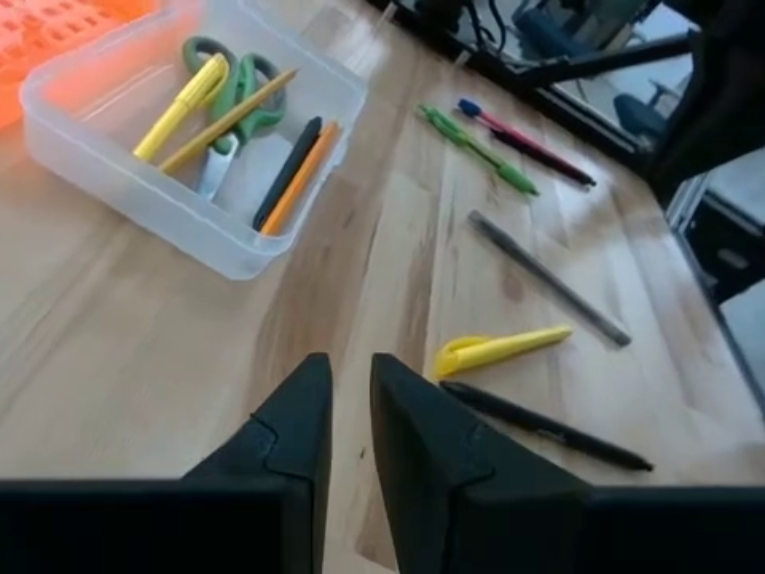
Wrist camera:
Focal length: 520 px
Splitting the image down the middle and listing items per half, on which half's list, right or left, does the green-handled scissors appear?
left
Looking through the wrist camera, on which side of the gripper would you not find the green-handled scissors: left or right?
right
